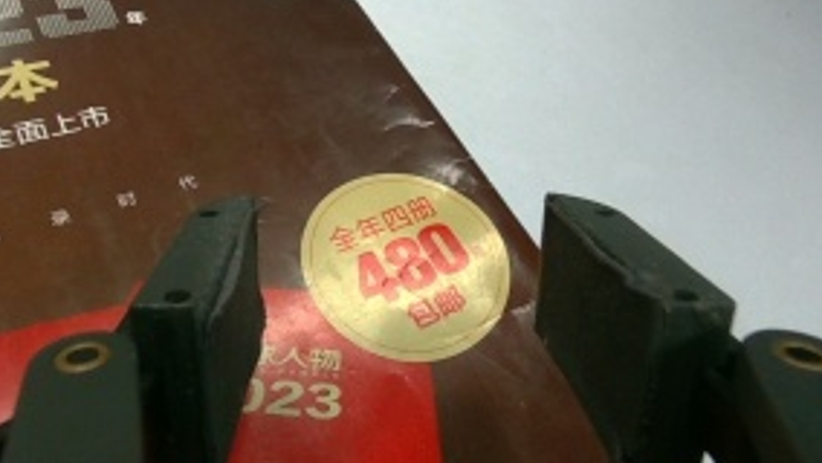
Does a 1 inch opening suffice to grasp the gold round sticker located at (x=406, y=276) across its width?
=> no
